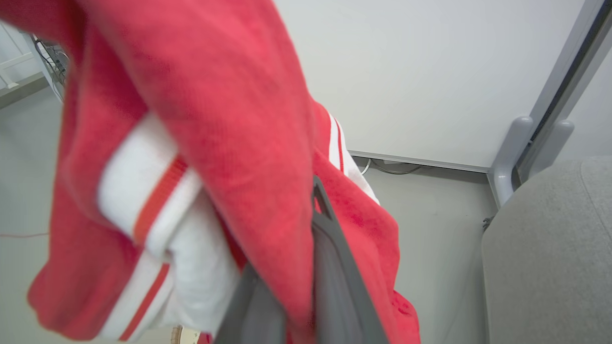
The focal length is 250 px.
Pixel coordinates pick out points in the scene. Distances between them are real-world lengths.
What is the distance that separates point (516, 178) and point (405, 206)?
0.292m

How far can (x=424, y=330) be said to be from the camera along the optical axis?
1.518 feet

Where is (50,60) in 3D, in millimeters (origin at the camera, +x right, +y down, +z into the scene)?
(-1603, -700, 1408)

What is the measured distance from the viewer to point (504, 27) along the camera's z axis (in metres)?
0.442

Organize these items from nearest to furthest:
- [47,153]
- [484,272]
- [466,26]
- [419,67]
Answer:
[484,272]
[466,26]
[419,67]
[47,153]

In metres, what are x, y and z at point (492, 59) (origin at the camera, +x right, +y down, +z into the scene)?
(0.379, -0.230, 0.483)

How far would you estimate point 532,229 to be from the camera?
31.1 cm

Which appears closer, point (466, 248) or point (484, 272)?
point (484, 272)

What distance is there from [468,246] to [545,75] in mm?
400

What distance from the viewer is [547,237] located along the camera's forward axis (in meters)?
0.281

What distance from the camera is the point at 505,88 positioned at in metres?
0.510

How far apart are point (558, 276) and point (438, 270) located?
12.54 inches

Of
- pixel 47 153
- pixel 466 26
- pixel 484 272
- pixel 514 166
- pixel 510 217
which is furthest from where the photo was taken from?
pixel 47 153

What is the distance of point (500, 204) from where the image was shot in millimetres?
575

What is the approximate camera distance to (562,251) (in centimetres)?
25.6

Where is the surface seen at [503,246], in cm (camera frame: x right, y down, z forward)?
(30.4, 11.5, 36.9)

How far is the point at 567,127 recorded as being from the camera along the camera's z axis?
1.681ft

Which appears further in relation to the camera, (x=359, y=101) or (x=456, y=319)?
(x=359, y=101)

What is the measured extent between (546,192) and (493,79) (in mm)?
305

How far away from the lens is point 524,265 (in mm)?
305

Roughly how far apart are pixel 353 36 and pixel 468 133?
1.209ft

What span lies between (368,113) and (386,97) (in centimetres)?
6.5

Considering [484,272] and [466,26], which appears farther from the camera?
[466,26]
